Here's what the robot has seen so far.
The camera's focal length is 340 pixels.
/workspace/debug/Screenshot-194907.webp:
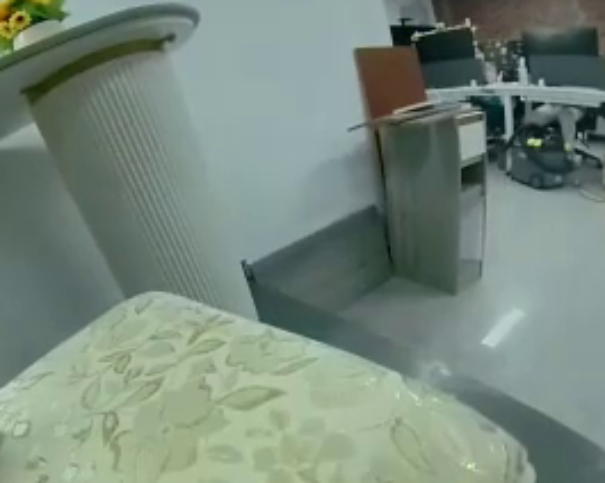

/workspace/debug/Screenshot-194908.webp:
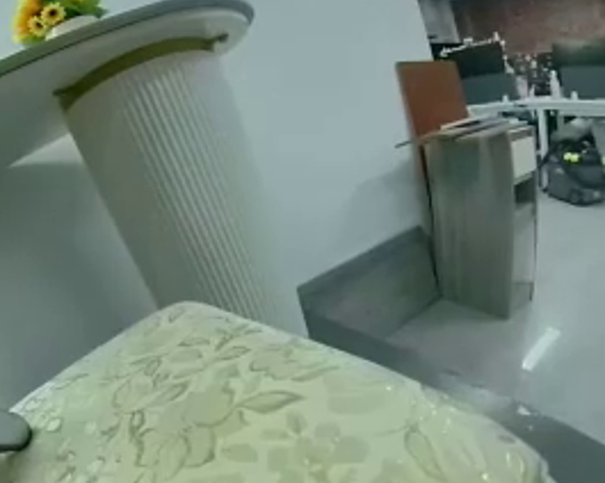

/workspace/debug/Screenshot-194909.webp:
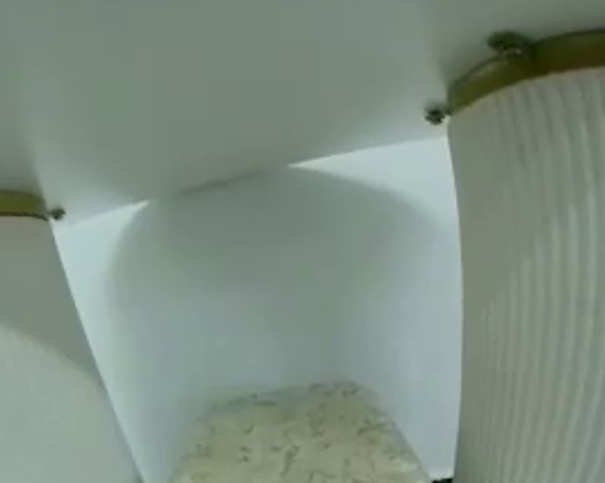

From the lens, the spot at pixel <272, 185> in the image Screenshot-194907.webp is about 1.3 m away.
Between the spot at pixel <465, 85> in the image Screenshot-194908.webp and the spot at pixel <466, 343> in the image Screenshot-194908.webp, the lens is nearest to the spot at pixel <466, 343> in the image Screenshot-194908.webp.
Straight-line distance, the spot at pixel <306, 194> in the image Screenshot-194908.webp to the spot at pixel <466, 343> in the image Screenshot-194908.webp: 0.8 m.
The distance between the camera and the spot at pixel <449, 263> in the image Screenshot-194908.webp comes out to 1.5 m.
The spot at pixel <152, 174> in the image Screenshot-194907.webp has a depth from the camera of 0.6 m.
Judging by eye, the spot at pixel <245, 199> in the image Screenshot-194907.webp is 1.2 m from the camera.
